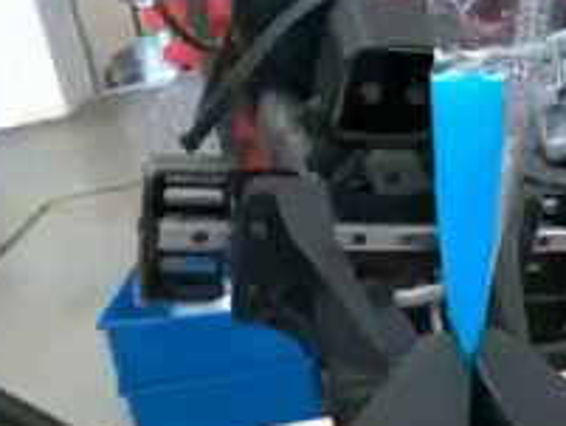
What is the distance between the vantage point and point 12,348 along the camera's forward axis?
330.3 centimetres

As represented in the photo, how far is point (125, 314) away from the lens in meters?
2.45

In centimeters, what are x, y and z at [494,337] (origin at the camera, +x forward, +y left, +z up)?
(10.0, -2.4, -1.4)

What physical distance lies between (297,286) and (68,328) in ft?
10.30

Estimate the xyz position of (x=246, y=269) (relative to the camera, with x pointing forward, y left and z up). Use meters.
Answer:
(0.329, 0.012, -0.020)

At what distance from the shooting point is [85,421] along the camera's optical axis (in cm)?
268.5

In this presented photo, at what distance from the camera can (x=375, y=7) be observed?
13.61 inches

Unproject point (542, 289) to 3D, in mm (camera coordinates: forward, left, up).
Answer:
(394, -115, -33)

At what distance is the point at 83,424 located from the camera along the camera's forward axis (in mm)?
2672

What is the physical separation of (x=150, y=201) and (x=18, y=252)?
418.0 cm

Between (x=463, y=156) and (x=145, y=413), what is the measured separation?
2346 millimetres

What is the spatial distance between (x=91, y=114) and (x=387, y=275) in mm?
5597

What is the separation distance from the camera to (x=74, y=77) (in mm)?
5522

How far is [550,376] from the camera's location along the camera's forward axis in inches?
3.48

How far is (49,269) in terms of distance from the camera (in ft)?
13.23

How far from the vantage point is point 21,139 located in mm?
5753
